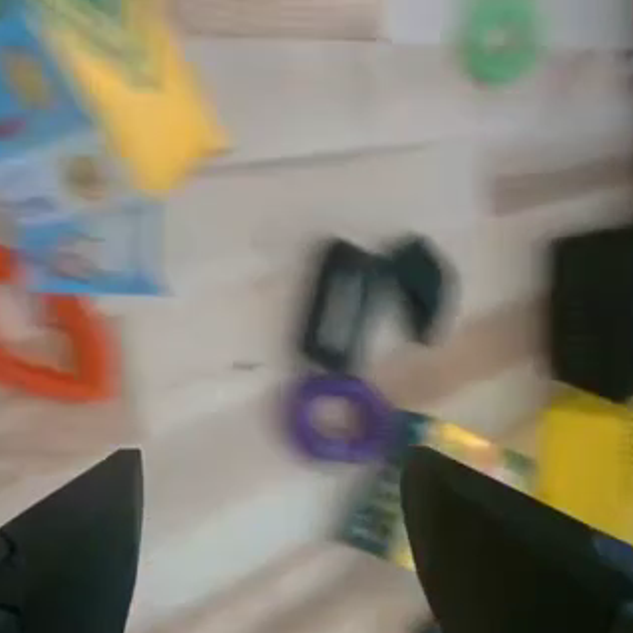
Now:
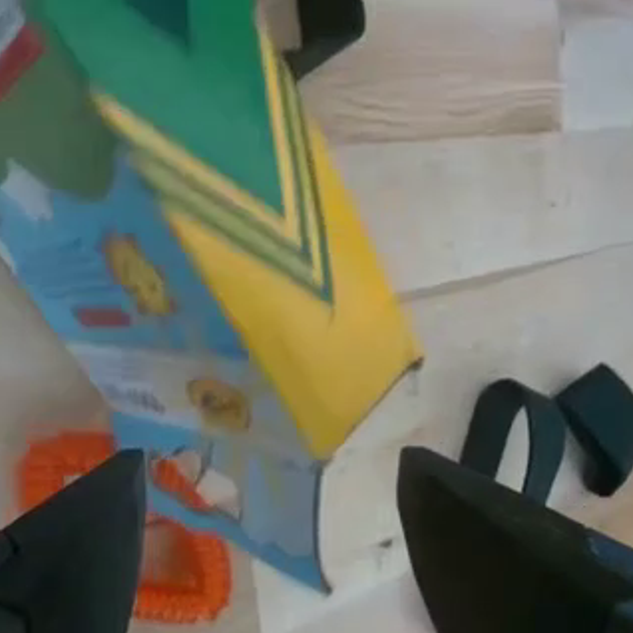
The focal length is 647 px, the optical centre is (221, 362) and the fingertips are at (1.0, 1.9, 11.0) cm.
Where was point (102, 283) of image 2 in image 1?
[2, 95]
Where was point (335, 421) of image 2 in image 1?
[163, 173]
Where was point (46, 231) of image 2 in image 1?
out of view
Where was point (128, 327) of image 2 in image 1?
[23, 129]
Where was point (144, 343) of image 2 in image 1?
[34, 141]
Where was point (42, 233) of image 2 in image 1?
out of view
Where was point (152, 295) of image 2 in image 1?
[38, 89]
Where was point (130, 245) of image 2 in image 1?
[19, 55]
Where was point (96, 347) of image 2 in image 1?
out of view
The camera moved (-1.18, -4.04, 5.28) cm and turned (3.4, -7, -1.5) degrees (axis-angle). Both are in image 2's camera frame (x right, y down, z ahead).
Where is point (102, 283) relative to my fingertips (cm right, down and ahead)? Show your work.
Same point in image 1: (2, 95)
Lens distortion: small
With the camera's turn undone = (2, 95) rotated by (-3.4, 7, 1.5) degrees = (97, 142)
Parallax in y = 142 - 283 = -141 px
Pixels from centre = 142 - 362 = -220 px
Depth = (focal length * move down - pixels from centre * move ahead) / parallax = (647 * (-4.04) - (-220) * 5.28) / (-141) = (-2613.88 - (-1161.6)) / (-141) = -1452.28 / (-141) = 10.3 cm
Right of the camera = (x - centre x) * depth / focal length = (102 - 221) * 10.3 / 647 = -1.9 cm
Down from the camera = (y - centre y) * depth / focal length = (283 - 362) * 10.3 / 647 = -1.3 cm
From the fingertips = (right, down, depth) - fingertips = (-1.9, -1.3, 10.3) - (1.0, 1.9, 11.0) = (-2.9, -3.2, -0.7) cm
Is that point where the fingertips would close? no
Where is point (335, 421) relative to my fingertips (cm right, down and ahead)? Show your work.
Same point in image 1: (163, 173)
Lens distortion: small
With the camera's turn undone = (163, 173) rotated by (-3.4, 7, 1.5) degrees = (247, 214)
Parallax in y = 214 - 421 = -207 px
Pixels from centre = 214 - 362 = -148 px
Depth = (focal length * move down - pixels from centre * move ahead) / parallax = (647 * (-4.04) - (-148) * 5.28) / (-207) = (-2613.88 - (-781.44)) / (-207) = -1832.44 / (-207) = 8.9 cm
Right of the camera = (x - centre x) * depth / focal length = (335 - 221) * 8.9 / 647 = 1.6 cm
Down from the camera = (y - centre y) * depth / focal length = (421 - 362) * 8.9 / 647 = 0.8 cm
From the fingertips = (right, down, depth) - fingertips = (1.6, 0.8, 8.9) - (1.0, 1.9, 11.0) = (0.6, -1.1, -2.1) cm
Is that point where the fingertips would close? maybe
